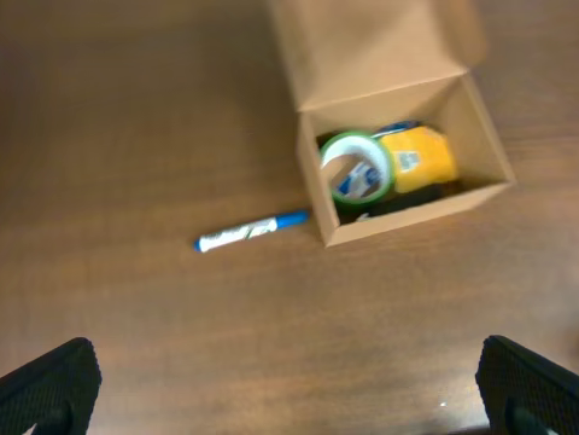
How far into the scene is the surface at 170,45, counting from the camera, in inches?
21.8
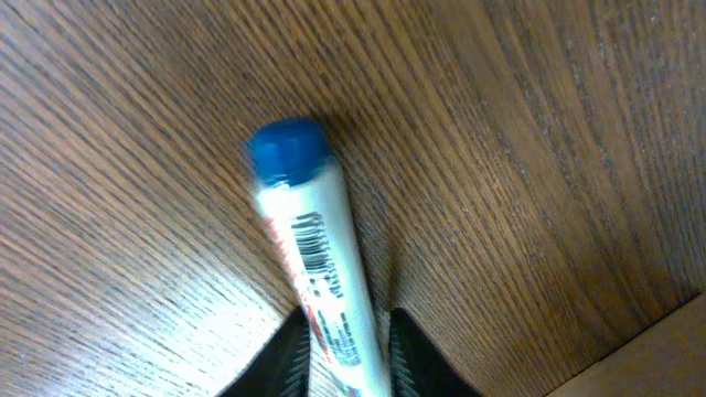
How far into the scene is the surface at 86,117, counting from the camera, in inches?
2.6
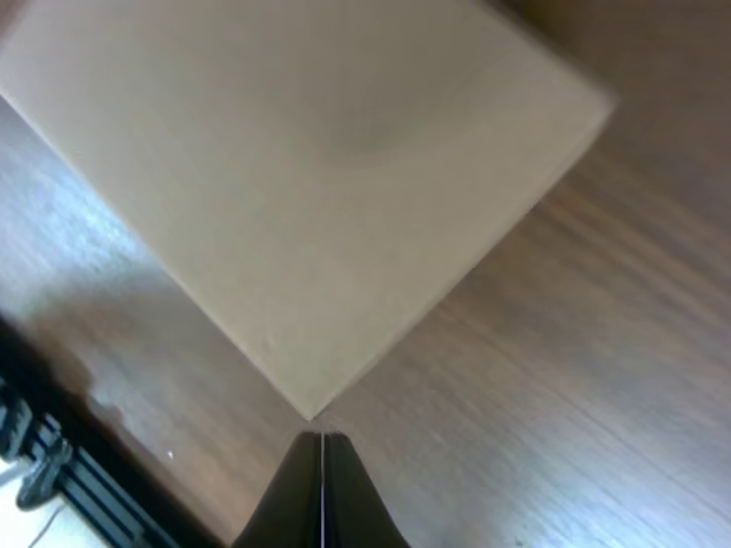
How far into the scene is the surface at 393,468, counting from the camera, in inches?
11.8
